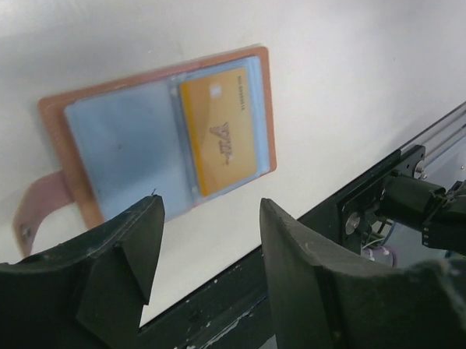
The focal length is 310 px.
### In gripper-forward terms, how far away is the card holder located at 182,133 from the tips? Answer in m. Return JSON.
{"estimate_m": 0.064}

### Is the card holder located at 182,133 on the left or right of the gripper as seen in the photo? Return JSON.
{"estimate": "left"}

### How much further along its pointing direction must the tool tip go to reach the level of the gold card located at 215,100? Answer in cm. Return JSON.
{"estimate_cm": 8.7}

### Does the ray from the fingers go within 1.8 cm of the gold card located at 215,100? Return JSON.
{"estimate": true}

